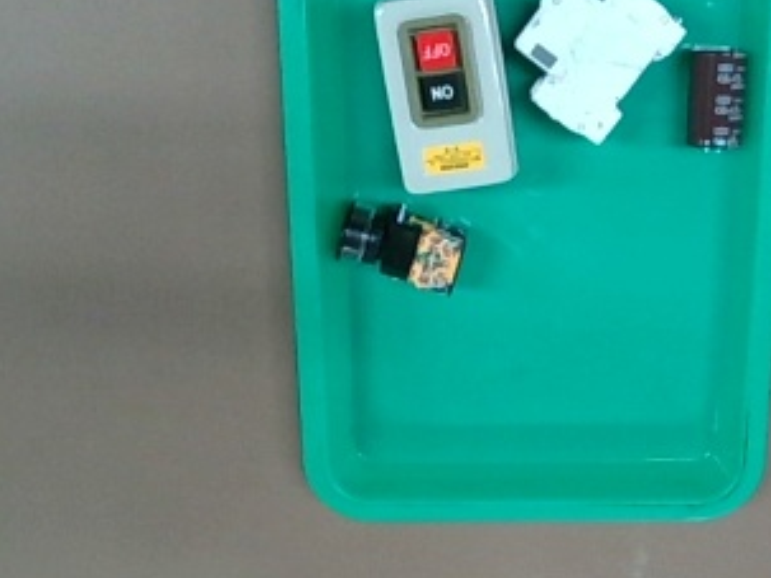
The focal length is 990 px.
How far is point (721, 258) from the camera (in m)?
0.561
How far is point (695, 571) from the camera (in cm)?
61.6
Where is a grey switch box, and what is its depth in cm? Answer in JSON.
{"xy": [446, 95], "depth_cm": 48.4}
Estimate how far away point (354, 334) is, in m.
0.570
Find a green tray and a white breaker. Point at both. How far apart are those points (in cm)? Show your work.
Green tray: pixel (548, 367), depth ~ 57.8 cm
White breaker: pixel (596, 52), depth ~ 49.8 cm
Gap across the image ~ 17.0 cm
Depth gap = 57.8 - 49.8 = 8.0 cm
Straight-line distance = sqrt(gap across the image**2 + depth gap**2) = sqrt(17.0**2 + 8.0**2) = 18.8 cm
